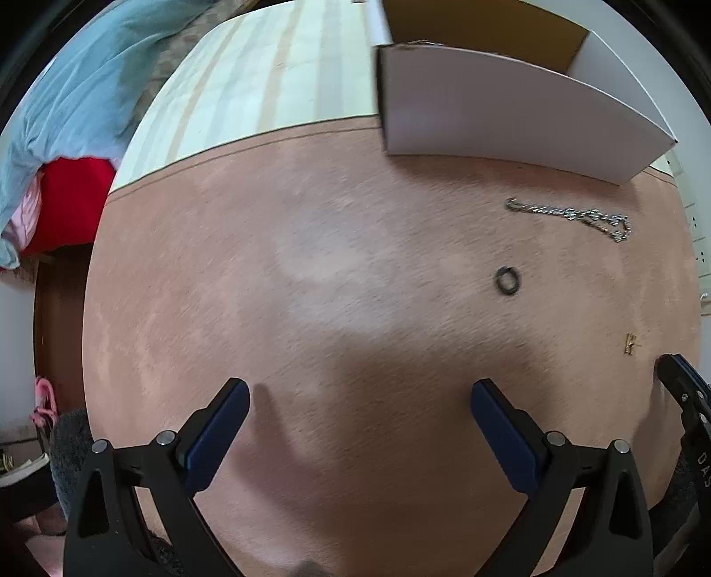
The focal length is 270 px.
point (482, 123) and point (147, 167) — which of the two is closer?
point (482, 123)

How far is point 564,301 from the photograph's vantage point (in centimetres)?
11.0

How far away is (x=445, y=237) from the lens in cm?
12.0

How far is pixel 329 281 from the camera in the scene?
0.124m

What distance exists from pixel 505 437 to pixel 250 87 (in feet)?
0.847

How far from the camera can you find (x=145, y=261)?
0.452ft

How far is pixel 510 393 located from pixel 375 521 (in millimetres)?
94

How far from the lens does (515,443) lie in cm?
6.6

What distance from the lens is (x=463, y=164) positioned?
0.407 feet

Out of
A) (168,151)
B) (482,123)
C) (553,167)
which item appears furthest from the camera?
(168,151)

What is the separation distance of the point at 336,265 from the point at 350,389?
5.6 centimetres

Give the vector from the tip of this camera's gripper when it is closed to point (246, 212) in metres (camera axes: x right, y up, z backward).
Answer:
(-0.059, 0.082, -0.002)

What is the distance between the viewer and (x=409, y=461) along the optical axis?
0.110 m

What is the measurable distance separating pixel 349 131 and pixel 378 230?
0.066 m

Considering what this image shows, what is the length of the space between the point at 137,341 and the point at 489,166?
235 mm

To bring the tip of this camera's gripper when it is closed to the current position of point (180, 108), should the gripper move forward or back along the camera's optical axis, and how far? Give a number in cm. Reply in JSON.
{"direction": "forward", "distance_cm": 2.6}

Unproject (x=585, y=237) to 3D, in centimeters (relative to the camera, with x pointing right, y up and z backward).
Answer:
(13.1, 3.6, -11.2)

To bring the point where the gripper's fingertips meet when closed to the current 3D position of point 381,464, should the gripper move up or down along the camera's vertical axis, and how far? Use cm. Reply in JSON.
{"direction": "down", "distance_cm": 4.2}

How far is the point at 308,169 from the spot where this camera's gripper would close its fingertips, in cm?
10.8

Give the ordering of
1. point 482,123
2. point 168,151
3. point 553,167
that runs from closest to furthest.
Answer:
point 482,123, point 553,167, point 168,151

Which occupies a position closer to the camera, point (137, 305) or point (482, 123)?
point (482, 123)

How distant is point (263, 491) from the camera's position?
0.114 m

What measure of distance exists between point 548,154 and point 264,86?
19.5cm

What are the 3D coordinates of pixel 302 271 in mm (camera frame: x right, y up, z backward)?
(-25, 14, -125)

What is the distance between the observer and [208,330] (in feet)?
0.417

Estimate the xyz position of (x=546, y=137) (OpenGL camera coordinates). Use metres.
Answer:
(0.095, 0.082, -0.093)

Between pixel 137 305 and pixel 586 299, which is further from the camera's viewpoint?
pixel 137 305
